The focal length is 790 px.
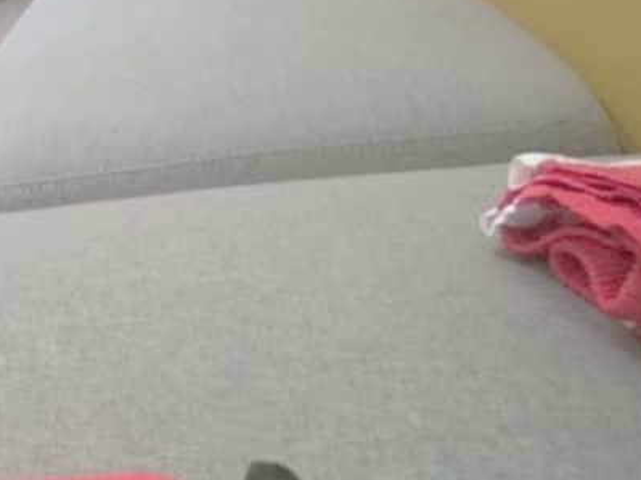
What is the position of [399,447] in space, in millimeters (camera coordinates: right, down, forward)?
(24, 62, 250)

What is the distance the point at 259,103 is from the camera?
643mm

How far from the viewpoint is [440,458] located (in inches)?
9.69

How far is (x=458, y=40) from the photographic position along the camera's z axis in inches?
29.17

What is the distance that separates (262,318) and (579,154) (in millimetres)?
404

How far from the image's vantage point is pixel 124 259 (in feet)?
1.18

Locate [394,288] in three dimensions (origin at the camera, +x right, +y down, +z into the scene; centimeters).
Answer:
(2.7, 1.9, 33.3)

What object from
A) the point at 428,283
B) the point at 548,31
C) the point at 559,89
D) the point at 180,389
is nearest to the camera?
the point at 180,389

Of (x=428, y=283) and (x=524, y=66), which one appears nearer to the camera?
(x=428, y=283)

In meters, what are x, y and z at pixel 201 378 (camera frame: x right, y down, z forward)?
(-0.039, 0.046, 0.274)

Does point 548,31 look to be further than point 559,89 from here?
Yes

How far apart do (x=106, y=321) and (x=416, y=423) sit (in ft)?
0.40

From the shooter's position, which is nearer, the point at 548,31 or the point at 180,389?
the point at 180,389

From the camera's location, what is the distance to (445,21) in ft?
2.59

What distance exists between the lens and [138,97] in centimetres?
66.0

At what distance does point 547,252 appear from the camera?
35.0cm

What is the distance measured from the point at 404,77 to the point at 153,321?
1.341ft

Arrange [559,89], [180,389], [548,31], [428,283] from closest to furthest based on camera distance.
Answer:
[180,389]
[428,283]
[559,89]
[548,31]

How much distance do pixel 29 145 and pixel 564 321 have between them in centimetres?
44.1

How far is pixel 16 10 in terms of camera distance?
2.93 meters

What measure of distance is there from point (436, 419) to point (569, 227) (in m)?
0.10

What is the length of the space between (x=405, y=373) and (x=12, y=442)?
5.26 inches

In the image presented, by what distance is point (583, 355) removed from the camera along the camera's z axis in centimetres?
29.6
